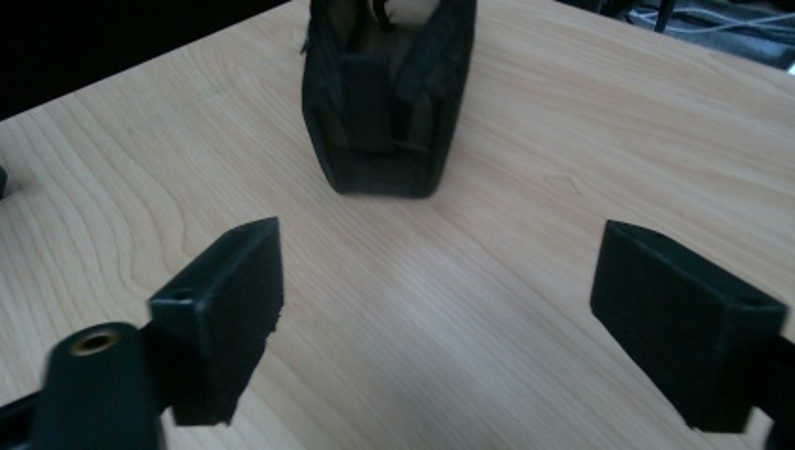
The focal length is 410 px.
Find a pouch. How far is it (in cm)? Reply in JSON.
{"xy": [390, 89], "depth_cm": 15.7}
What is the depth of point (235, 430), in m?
0.147
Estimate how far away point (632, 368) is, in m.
0.155
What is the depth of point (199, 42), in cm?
34.0
